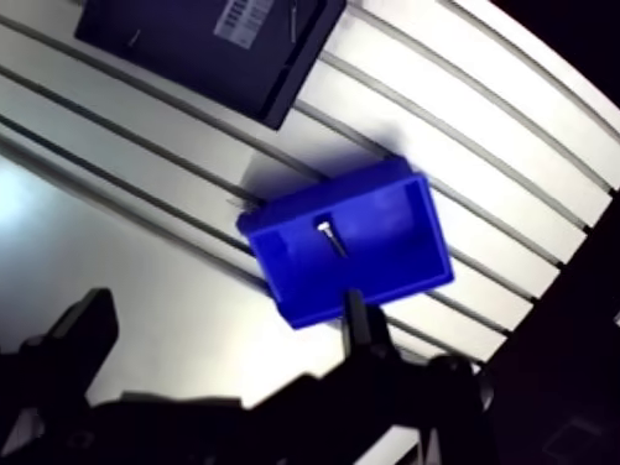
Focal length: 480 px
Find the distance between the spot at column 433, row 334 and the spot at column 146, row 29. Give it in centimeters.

roughly 42.7 cm

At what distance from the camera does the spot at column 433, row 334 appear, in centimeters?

roughly 50.3 cm

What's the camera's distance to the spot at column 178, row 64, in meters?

roughly 0.393 m

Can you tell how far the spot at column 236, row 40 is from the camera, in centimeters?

roughly 38.4 cm

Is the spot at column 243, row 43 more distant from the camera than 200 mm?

yes

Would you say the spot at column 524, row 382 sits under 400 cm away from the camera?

yes

